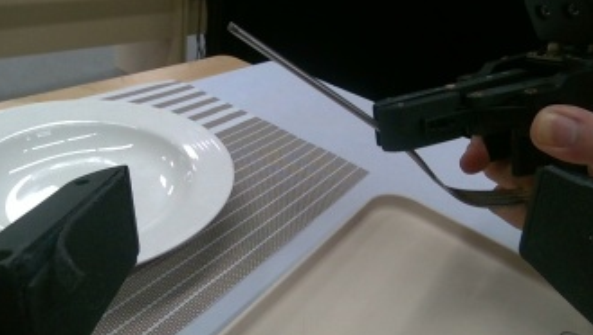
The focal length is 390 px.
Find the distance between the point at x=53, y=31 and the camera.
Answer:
Its depth is about 141.6 centimetres.
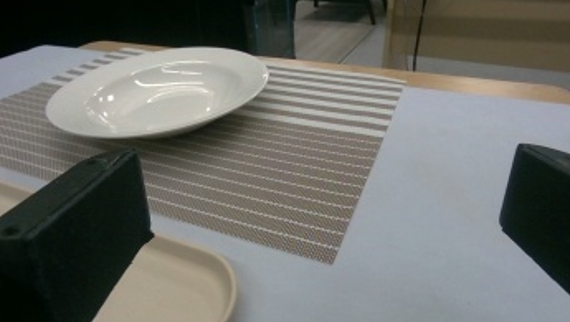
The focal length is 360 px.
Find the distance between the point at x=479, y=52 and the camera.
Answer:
Its depth is about 136.6 centimetres.
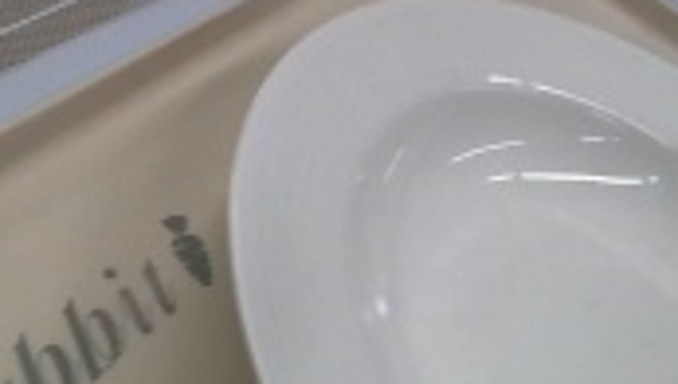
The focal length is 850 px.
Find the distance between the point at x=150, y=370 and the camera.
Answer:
Its depth is about 18.3 centimetres.
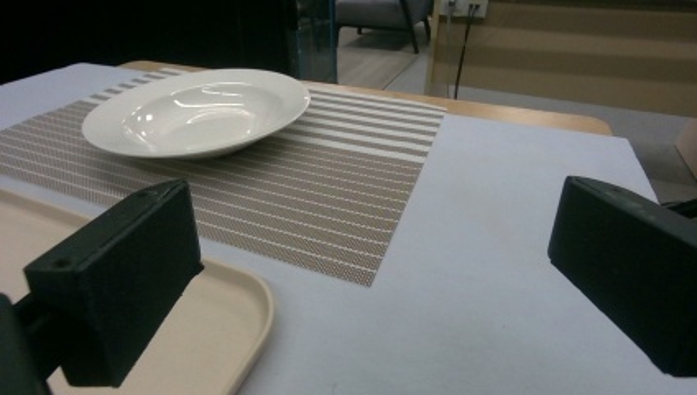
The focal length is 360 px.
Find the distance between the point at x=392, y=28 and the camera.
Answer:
Its depth is about 317.8 centimetres.
